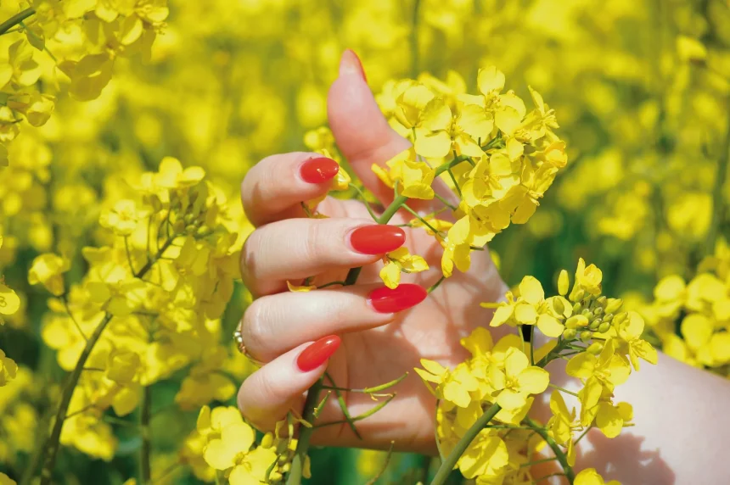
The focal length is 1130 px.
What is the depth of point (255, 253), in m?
0.329
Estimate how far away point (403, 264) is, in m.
0.290
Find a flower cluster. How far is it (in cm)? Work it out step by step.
Position in the image: (146, 305)
Opposite edges: (85, 450), (199, 168)
Size in the image = sqrt((199 - 85)**2 + (450 - 168)**2) = 304 px
Actual size ~ 9.0 cm
Distance from the camera = focal length * actual size / size in the image = 1130 * 9.0 / 304 = 33.5 cm
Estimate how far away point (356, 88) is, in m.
0.359
